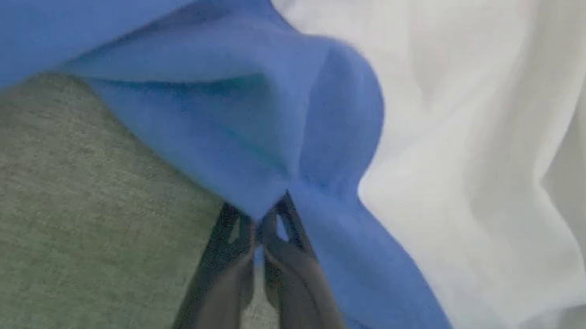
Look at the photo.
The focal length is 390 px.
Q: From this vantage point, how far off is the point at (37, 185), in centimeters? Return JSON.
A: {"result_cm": 9.5}
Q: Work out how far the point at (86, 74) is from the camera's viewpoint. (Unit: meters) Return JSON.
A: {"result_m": 0.098}
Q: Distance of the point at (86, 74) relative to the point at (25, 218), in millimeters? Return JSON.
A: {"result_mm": 42}
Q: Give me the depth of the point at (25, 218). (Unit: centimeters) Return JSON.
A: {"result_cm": 9.4}
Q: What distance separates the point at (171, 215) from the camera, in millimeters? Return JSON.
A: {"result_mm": 112}
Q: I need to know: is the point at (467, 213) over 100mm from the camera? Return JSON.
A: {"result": true}
